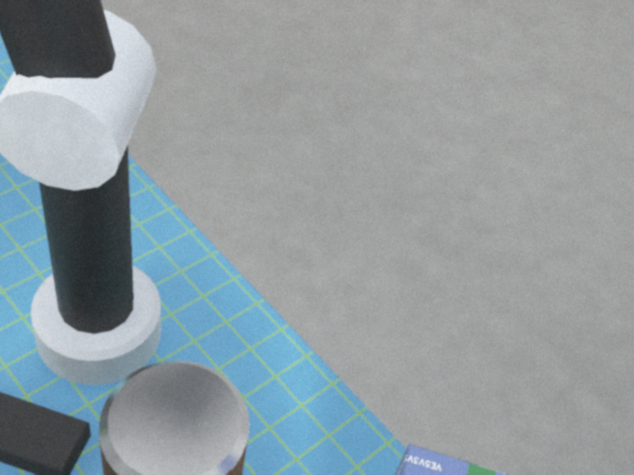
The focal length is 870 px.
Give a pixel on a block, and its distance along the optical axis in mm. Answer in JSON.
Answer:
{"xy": [12, 431], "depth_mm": 481}

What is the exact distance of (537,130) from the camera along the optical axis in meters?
2.061

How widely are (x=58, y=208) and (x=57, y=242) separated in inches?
1.18

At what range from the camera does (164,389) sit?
0.393 m

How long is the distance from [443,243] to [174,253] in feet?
4.060

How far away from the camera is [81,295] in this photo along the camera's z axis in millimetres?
481

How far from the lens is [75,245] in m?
0.448

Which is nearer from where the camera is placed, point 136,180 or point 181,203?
point 136,180

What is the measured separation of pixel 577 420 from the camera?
1.549 m

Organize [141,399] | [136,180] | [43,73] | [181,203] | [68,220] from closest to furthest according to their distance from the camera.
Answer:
[43,73] → [141,399] → [68,220] → [136,180] → [181,203]

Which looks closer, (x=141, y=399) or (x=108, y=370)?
(x=141, y=399)

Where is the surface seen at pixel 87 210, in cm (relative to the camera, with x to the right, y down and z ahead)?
(-11.3, -1.3, 42.9)

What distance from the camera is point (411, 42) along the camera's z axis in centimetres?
222.0

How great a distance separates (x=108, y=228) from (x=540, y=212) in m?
1.554

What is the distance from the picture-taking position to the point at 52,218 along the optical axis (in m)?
0.440

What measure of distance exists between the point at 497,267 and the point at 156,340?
1.312 m

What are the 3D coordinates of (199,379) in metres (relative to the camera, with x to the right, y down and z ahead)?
(-0.054, 0.065, 0.399)

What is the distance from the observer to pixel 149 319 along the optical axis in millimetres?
520
